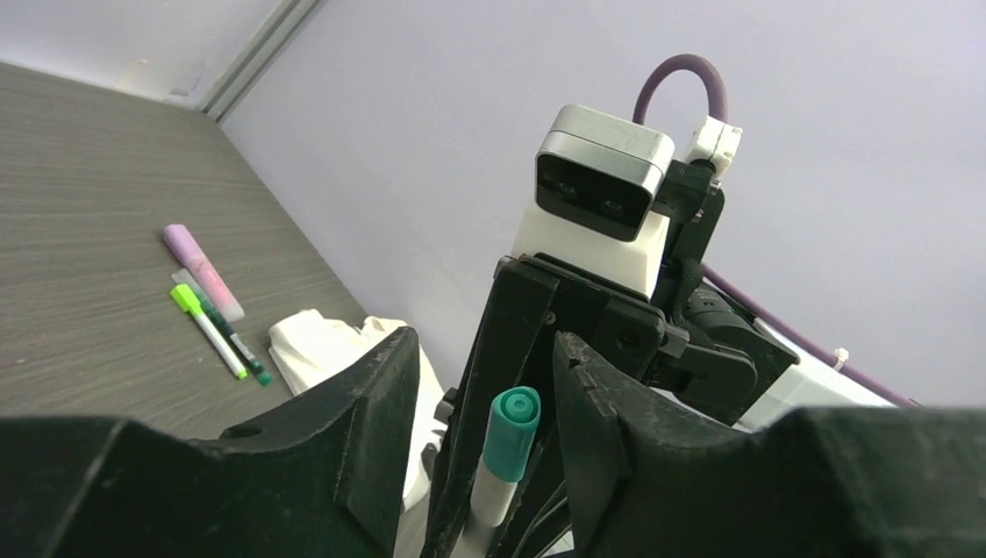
The width of the small teal pen cap located at <515, 407> is 1.2 centimetres.
